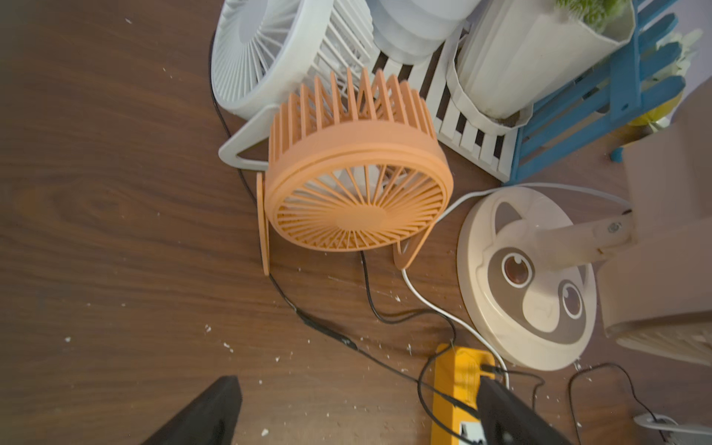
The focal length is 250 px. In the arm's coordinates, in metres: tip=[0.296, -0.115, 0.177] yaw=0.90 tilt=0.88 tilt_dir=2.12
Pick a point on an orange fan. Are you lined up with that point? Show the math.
Orange fan: pixel (358, 184)
Spot straight below the gripper: (293, 352)
Gap right in the image ~ 0.010 m
Gap up in the image ~ 0.092 m
Image right, in the arm's axes = (cos(yaw), sin(yaw)) = (cos(0.90), sin(0.90)) = (0.622, 0.783)
Image up, in the arm's axes = (-sin(yaw), cos(yaw)) = (-0.783, 0.622)
Move = gap right * image right + gap up * image up = 0.010 * (0.622, 0.783) + 0.092 * (-0.783, 0.622) = (-0.066, 0.065) m
Goal = tip + move = (0.296, -0.115) + (-0.066, 0.065) = (0.230, -0.050) m
Length of the move = sqrt((-0.066)**2 + 0.065**2) = 0.093 m
Lined up (within 0.02 m)? 0.093 >= 0.02, so no
